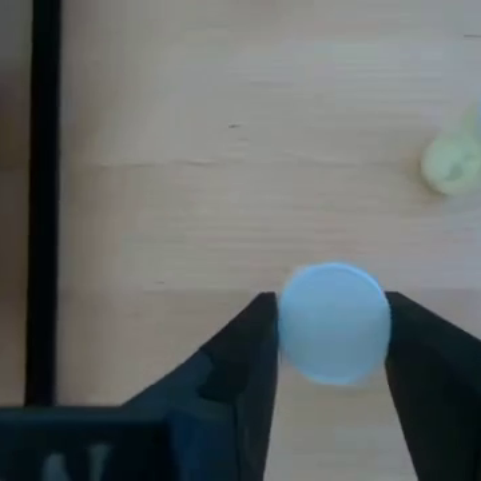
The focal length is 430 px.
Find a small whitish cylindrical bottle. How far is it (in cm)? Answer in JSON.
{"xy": [332, 322], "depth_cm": 9.6}
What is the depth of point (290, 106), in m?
0.158
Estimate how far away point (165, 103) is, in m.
0.159
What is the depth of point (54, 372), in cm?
15.5
